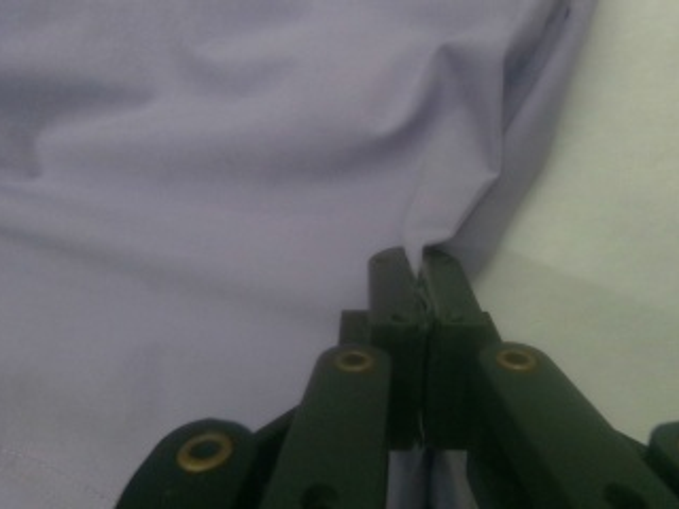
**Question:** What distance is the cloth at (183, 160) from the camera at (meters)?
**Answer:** approx. 0.130 meters

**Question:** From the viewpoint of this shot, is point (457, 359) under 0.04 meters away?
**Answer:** no

